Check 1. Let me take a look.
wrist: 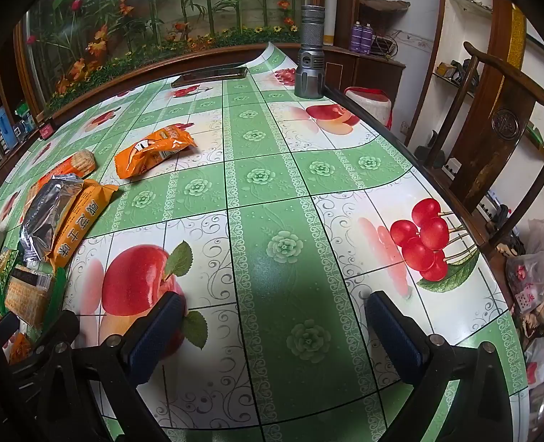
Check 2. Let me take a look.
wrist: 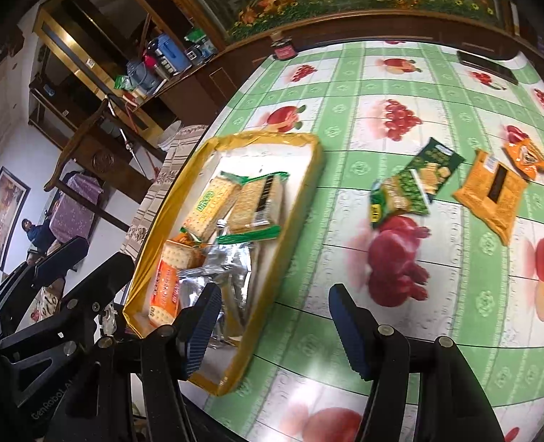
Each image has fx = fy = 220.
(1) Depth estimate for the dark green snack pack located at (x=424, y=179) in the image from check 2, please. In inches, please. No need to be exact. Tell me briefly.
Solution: Depth: 7 inches.
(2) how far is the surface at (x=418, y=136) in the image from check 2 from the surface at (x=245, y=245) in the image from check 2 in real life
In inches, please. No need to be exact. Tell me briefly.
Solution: Estimated: 10 inches.
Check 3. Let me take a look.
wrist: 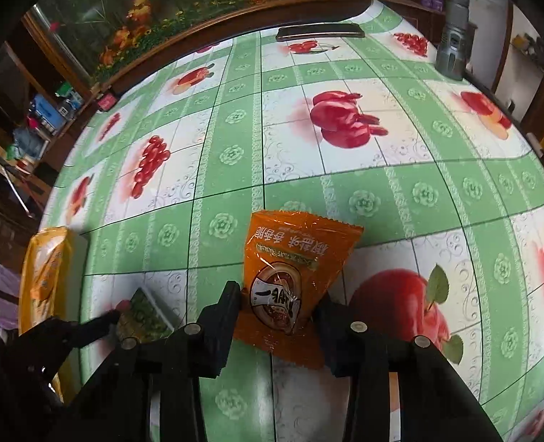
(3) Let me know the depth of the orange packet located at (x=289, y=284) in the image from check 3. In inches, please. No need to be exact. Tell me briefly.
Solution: Depth: 4 inches.
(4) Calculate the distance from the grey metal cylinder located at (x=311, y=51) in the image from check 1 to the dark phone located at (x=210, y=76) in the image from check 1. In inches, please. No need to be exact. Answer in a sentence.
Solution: That's roughly 10 inches.
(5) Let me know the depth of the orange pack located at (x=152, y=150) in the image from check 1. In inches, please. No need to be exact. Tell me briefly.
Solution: Estimated at 7 inches.
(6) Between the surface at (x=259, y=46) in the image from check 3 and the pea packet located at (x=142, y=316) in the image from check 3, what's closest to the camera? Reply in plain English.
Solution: Closer: the pea packet located at (x=142, y=316) in the image from check 3
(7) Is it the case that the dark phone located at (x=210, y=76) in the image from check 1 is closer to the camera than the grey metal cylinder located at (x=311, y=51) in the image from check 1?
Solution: No
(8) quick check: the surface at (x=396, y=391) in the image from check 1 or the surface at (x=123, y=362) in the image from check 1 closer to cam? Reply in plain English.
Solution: The surface at (x=123, y=362) in the image from check 1, I think.
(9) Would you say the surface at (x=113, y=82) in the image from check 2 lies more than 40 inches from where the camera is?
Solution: Yes
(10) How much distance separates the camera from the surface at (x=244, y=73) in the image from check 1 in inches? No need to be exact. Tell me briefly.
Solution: Around 15 inches.
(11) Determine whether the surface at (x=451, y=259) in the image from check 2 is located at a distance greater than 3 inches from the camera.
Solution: Yes
